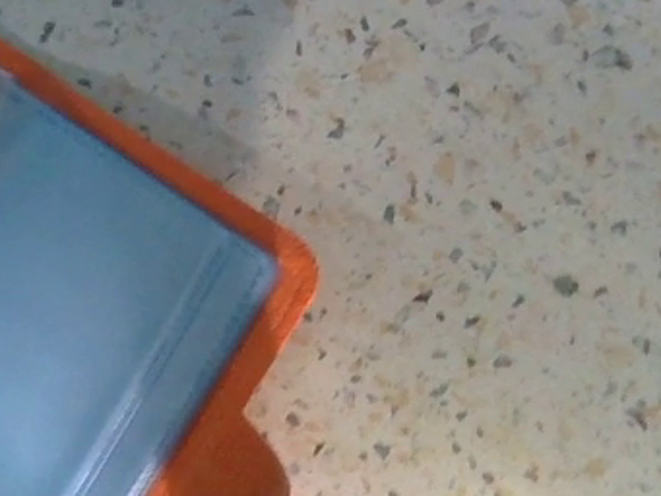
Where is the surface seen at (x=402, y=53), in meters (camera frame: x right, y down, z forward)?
(0.012, -0.033, 0.133)

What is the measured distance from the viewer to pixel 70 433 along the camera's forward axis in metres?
0.13

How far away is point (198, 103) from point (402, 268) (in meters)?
0.05

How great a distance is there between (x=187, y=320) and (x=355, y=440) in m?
0.04

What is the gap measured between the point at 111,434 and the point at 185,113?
0.196 feet

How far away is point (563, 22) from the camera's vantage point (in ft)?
0.42

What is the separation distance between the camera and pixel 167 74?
0.14 metres

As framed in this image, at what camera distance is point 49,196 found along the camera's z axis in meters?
0.13

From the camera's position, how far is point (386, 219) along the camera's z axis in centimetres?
13.4

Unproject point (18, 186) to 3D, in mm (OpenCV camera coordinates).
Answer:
(-56, -11, 131)

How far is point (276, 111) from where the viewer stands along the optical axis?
0.14m

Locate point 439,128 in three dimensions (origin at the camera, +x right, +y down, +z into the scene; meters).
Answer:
(0.018, -0.020, 0.132)

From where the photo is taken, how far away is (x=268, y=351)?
12.6cm

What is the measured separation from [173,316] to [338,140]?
0.137 feet

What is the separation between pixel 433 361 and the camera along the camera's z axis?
13.4 cm

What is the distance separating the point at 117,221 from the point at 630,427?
0.09 m

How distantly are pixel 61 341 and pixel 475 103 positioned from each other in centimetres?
8.2

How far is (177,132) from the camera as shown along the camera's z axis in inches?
5.45
